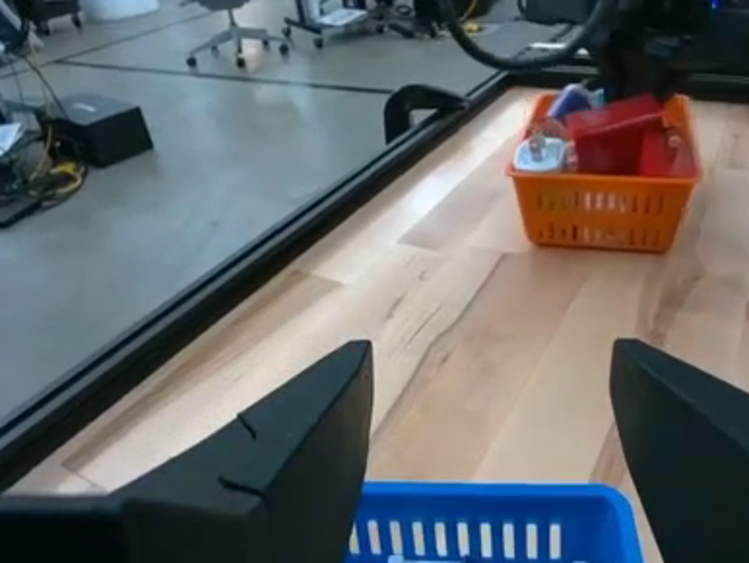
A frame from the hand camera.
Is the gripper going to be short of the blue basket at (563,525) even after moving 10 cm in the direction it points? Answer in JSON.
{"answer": false}

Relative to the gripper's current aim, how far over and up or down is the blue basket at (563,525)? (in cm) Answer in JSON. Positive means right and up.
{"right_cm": 2.7, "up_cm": -8.7}

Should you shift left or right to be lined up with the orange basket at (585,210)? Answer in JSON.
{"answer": "right"}

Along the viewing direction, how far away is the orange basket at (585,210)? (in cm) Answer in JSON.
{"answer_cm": 38.5}

